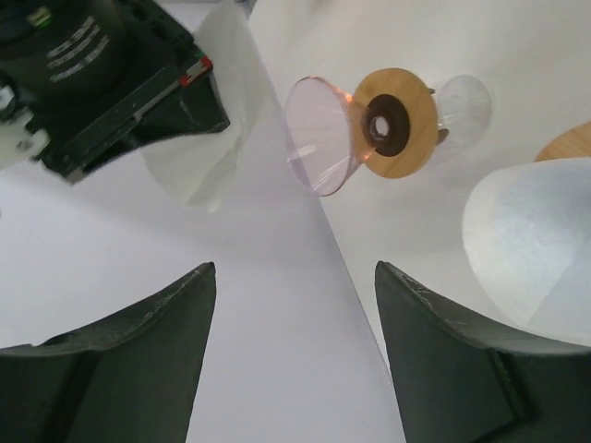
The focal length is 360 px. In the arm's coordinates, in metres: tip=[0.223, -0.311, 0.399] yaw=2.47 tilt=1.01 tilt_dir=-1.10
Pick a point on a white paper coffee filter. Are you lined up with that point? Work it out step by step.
White paper coffee filter: at (528, 211)
Spot straight below the gripper: (498, 182)
Offset right in the picture ≈ 0.012 m
Offset up in the picture ≈ -0.023 m
Picture right, in the arm's axes = (cos(yaw), sin(yaw)) = (cos(2.47), sin(2.47)) = (-0.783, 0.622)
Picture up, in the arm's axes = (-sin(yaw), cos(yaw)) = (-0.622, -0.783)
Move = offset right × picture right + offset up × picture up = 0.012 × (-0.783, 0.622) + (-0.023) × (-0.622, -0.783) = (0.005, 0.025) m
Target = tip + move = (0.223, -0.311) + (0.005, 0.025) = (0.228, -0.286) m
Length of the move = √(0.005² + 0.025²) = 0.025 m
Lined up (within 0.02 m)? 0.025 ≥ 0.02, so no
